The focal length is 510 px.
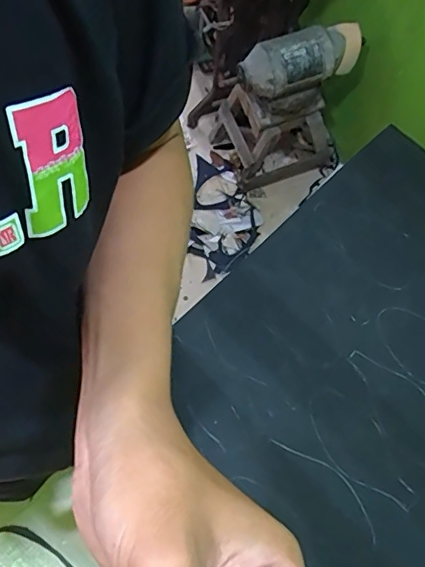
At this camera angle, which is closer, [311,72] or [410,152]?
[410,152]

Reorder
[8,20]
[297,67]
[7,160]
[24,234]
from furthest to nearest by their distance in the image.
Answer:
[297,67]
[24,234]
[7,160]
[8,20]

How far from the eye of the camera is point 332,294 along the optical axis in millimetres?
726

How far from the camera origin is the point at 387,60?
1297 mm

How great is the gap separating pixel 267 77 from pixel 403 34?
0.361 meters

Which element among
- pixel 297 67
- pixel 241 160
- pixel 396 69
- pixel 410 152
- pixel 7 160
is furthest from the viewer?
pixel 241 160

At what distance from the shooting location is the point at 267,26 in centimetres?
143.0

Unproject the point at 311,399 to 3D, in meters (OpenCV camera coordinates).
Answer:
(0.131, 0.153, 0.673)

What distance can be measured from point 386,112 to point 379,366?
0.918 metres

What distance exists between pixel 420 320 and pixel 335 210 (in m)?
0.199

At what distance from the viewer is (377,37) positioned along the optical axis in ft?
4.284

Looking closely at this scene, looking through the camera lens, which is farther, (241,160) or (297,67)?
(241,160)

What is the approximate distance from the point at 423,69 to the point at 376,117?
21.3 centimetres

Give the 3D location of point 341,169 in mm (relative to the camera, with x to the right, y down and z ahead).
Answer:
(199, -177, 786)

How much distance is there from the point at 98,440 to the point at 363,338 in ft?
1.819

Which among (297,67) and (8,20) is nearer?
(8,20)

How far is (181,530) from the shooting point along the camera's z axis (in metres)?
0.178

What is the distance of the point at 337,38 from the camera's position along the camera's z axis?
1.168 metres

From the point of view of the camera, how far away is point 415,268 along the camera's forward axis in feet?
2.389

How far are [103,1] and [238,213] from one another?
1.344 m

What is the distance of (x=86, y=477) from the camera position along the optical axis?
22.2cm

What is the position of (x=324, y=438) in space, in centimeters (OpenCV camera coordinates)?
(14.5, 20.0, 65.9)

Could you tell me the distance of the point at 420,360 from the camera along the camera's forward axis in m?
0.694
